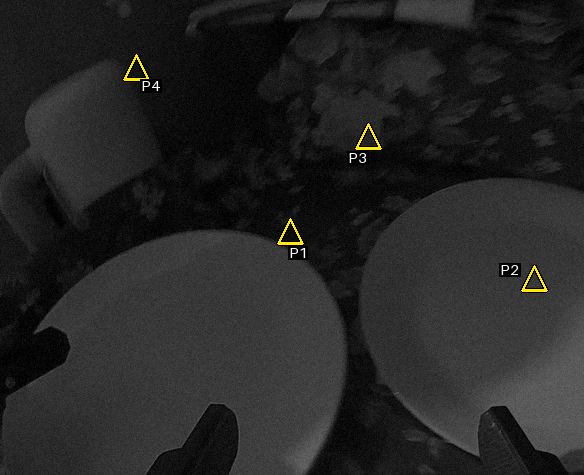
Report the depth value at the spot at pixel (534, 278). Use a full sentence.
Seen from the camera, the spot at pixel (534, 278) lies at a depth of 192 mm.

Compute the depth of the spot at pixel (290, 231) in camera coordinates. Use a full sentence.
The z-distance from the camera to the spot at pixel (290, 231) is 264 mm.

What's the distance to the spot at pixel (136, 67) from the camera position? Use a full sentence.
Seen from the camera, the spot at pixel (136, 67) lies at a depth of 293 mm.

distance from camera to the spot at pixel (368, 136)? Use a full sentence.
From the viewpoint of this photo, the spot at pixel (368, 136) is 256 mm away.

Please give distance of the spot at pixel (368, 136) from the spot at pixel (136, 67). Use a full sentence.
Between the spot at pixel (368, 136) and the spot at pixel (136, 67), the distance is 193 mm.

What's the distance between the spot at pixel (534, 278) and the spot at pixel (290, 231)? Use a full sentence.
The spot at pixel (290, 231) lies at a distance from the spot at pixel (534, 278) of about 151 mm.

